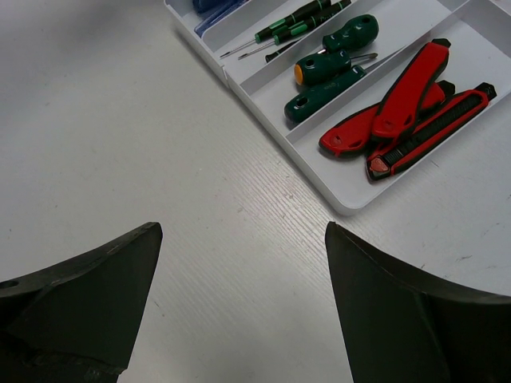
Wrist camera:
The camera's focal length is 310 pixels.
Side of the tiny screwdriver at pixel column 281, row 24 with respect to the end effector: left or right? Going by the photo, right.
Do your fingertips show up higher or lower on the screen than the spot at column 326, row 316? In the shot, the fingertips appear higher than the spot at column 326, row 316.
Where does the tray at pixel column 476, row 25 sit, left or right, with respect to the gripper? Right, as far as I can tell.
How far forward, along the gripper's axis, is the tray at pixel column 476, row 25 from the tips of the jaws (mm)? 291 mm forward.
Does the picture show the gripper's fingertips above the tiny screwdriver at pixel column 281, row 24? No.
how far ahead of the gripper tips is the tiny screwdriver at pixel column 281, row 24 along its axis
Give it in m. 0.315 m forward.
